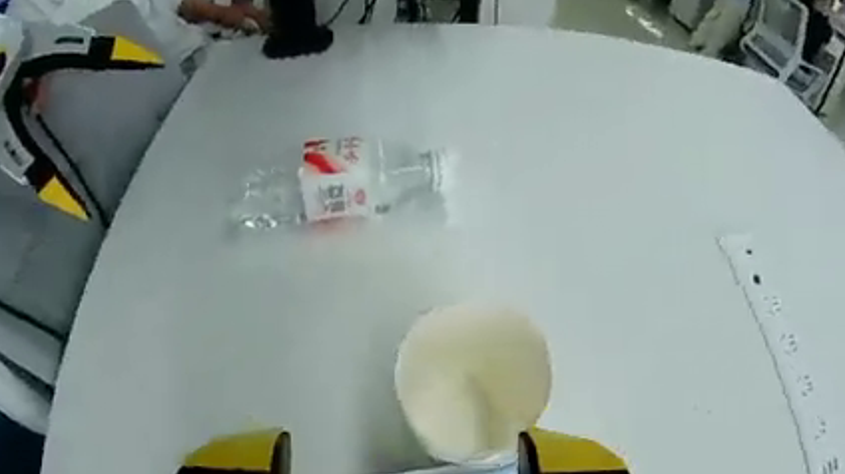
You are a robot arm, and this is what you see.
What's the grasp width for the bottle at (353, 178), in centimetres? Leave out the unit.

6

